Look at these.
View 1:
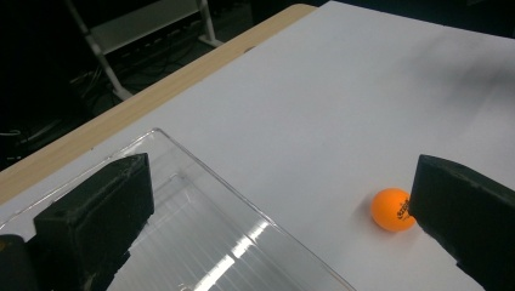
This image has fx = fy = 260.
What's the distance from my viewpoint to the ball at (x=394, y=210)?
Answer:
The camera is 23.4 centimetres from the ball at (x=394, y=210).
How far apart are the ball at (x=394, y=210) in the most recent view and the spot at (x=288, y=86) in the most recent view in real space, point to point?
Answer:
About 25.8 centimetres apart.
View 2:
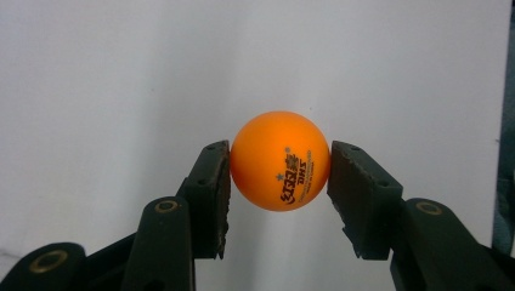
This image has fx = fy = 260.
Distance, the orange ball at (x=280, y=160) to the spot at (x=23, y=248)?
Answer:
Around 25.5 centimetres.
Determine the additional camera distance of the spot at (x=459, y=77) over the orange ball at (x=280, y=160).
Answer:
My estimate is 11.1 centimetres.
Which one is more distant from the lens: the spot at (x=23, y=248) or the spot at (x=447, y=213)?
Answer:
The spot at (x=23, y=248) is farther.
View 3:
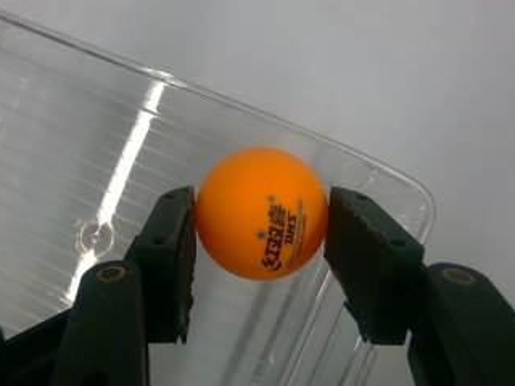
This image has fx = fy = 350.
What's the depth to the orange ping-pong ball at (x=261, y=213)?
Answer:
It's 7.8 centimetres away.
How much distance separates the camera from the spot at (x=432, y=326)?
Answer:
It's roughly 6.6 centimetres from the lens.
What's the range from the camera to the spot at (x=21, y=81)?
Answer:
About 19.4 centimetres.
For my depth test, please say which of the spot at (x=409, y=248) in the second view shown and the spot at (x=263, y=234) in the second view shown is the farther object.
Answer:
Looks like the spot at (x=263, y=234) in the second view shown.
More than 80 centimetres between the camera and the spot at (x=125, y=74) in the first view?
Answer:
yes
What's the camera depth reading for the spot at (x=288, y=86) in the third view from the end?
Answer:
Depth: 42.9 centimetres.
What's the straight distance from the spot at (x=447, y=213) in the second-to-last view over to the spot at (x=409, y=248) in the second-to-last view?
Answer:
My estimate is 1.3 centimetres.
